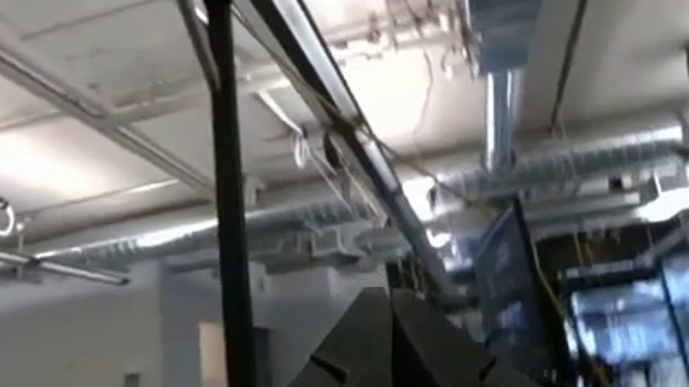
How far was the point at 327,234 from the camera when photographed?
412.4 centimetres

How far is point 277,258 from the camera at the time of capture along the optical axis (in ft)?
14.86

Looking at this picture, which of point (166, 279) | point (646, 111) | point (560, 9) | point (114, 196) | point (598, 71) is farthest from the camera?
point (166, 279)

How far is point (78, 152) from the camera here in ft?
11.33

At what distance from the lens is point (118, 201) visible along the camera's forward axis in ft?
13.22

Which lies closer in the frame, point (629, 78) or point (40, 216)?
point (629, 78)

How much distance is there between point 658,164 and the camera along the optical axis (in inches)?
142.35

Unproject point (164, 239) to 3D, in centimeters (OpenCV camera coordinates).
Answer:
(-133.7, 34.4, 415.0)

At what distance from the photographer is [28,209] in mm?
4001

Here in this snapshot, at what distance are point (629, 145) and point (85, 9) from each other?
314.5 cm

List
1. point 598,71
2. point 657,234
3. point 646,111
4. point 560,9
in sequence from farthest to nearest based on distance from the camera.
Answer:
point 657,234 > point 646,111 > point 598,71 > point 560,9

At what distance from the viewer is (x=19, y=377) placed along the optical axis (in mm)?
4419

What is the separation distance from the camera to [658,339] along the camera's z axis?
4.11m

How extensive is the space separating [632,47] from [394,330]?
135.20 inches

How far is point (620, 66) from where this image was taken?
3.19m

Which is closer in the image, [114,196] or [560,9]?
[560,9]

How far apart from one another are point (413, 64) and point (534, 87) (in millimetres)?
809

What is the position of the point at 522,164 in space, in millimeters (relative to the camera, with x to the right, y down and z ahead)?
(1131, -178, 3584)

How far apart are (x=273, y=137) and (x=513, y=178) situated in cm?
158.6

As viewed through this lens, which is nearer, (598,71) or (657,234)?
(598,71)

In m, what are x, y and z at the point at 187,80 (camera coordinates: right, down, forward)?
(-0.829, -0.593, 2.970)

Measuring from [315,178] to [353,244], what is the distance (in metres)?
0.67

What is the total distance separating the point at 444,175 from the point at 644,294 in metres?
1.97
